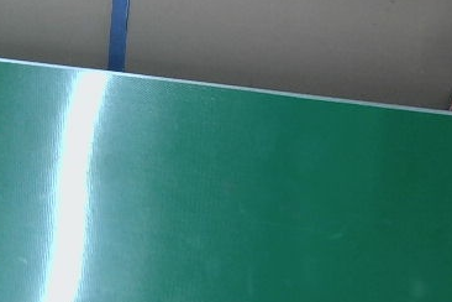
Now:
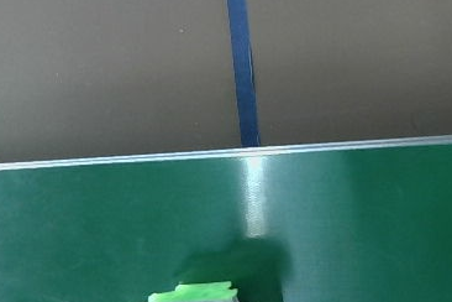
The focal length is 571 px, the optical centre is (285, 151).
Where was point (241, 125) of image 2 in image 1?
[110, 57]
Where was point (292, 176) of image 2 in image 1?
[148, 98]
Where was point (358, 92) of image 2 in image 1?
[213, 49]
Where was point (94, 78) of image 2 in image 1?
out of view
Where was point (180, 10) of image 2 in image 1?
out of view
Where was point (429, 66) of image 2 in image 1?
[270, 40]
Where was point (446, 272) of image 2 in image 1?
[251, 189]
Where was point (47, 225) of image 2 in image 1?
out of view
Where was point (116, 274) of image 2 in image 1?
out of view
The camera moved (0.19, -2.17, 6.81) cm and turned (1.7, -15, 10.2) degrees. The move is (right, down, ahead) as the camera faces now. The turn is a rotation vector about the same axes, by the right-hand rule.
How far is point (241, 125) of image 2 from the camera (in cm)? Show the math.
In image 1: (110, 57)
Lens distortion: small
Corrected for the turn = (110, 57) rotated by (-1.7, 15, -10.2) degrees = (253, 96)
Disparity in y = 96 − 125 = -29 px
Pixels from centre = 96 − 151 = -55 px
Depth = (focal length × move down − pixels from centre × move ahead) ÷ disparity = (571 × (-2.17) − (-55) × 6.81) ÷ (-29) = (-1239.07 − (-374.55)) ÷ (-29) = -864.52 ÷ (-29) = 29.8 cm
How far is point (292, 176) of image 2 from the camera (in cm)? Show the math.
In image 1: (148, 98)
Lens distortion: small
Corrected for the turn = (148, 98) rotated by (-1.7, 15, -10.2) degrees = (294, 128)
Disparity in y = 128 − 176 = -48 px
Pixels from centre = 128 − 151 = -23 px
Depth = (focal length × move down − pixels from centre × move ahead) ÷ disparity = (571 × (-2.17) − (-23) × 6.81) ÷ (-48) = (-1239.07 − (-156.63)) ÷ (-48) = -1082.44 ÷ (-48) = 22.6 cm
